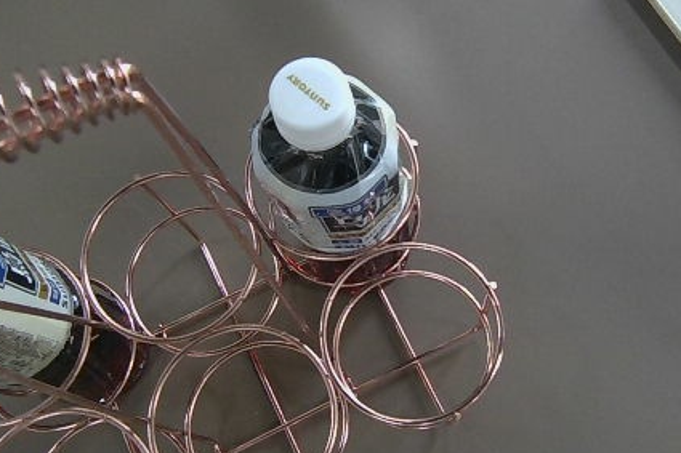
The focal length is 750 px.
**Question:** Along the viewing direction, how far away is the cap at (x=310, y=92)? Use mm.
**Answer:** Somewhere near 268 mm.

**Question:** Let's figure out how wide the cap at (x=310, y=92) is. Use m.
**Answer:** Just about 0.030 m.

